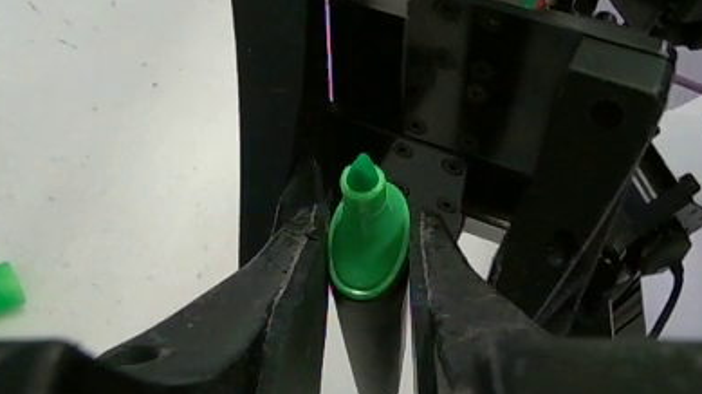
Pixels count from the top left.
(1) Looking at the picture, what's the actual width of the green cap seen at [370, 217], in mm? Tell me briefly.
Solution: A gripper closing on the green cap seen at [370, 217] needs an opening of about 15mm.
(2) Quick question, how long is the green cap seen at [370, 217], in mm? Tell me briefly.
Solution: Taking its longest dimension, the green cap seen at [370, 217] measures about 28mm.
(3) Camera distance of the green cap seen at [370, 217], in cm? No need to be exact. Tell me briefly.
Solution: In camera coordinates, the green cap seen at [370, 217] has a depth of 13cm.
